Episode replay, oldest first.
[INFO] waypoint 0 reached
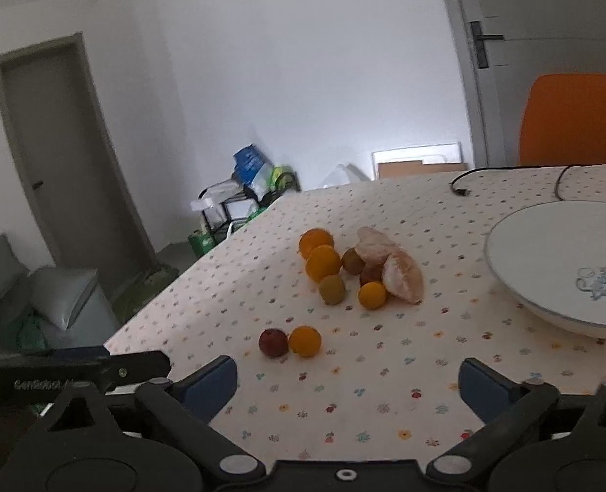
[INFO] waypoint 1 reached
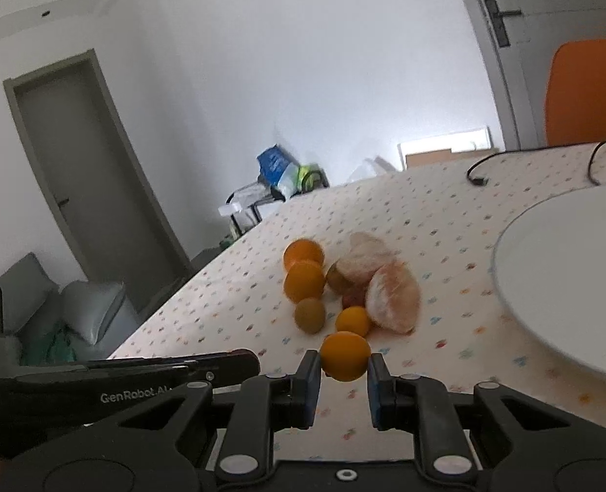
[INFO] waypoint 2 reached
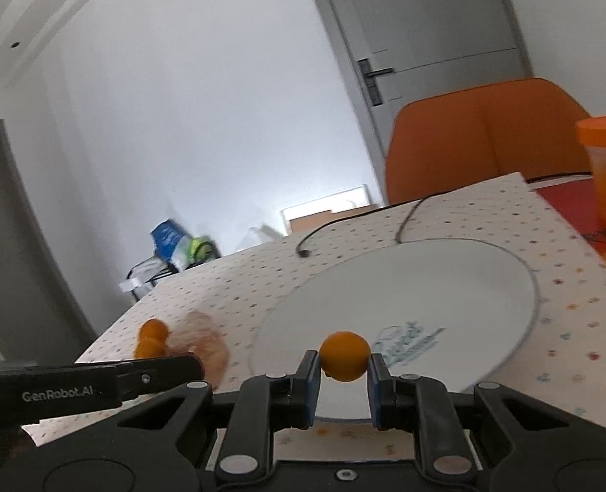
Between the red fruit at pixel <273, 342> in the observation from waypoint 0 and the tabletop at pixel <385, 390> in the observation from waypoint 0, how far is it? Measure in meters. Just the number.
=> 0.105
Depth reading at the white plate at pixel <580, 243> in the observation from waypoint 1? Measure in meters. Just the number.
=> 0.211
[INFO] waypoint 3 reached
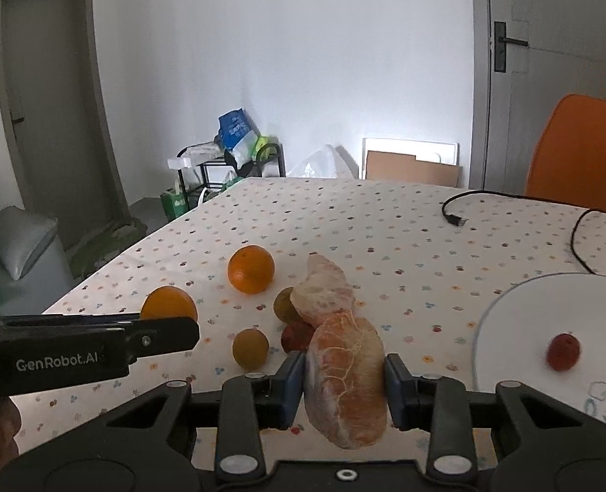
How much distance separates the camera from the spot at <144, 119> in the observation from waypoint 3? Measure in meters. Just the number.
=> 2.396
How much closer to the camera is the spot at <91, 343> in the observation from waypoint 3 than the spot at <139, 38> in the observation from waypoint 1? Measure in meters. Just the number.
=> 2.113
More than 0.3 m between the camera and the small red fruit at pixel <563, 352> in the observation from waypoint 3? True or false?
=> False.
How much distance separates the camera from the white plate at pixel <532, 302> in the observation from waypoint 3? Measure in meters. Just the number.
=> 0.215
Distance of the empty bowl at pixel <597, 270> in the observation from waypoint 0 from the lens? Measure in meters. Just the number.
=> 0.247
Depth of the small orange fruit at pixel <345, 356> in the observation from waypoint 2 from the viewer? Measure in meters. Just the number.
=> 0.129
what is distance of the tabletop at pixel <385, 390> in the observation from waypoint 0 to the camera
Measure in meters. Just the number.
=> 0.227
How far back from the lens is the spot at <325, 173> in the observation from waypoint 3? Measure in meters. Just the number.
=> 1.672
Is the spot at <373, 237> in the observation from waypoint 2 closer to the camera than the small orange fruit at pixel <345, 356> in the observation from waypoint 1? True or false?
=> False.
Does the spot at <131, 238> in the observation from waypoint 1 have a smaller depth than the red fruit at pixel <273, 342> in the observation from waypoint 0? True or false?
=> False.
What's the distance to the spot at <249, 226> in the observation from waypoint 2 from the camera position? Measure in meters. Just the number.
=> 2.042
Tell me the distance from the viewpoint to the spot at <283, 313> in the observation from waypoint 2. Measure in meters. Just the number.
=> 0.306
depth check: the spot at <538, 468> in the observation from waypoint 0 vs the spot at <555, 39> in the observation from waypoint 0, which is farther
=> spot at <555, 39> in the observation from waypoint 0
